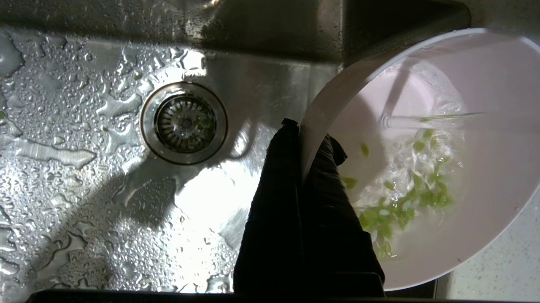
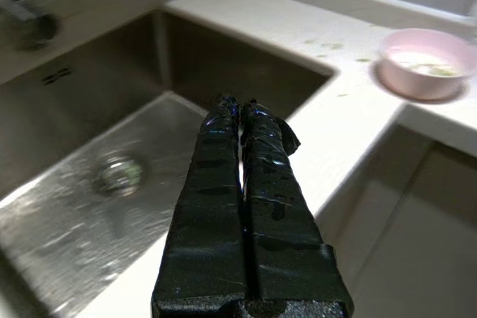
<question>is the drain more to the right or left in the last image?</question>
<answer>Left.</answer>
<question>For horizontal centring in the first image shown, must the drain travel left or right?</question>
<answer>Right.</answer>
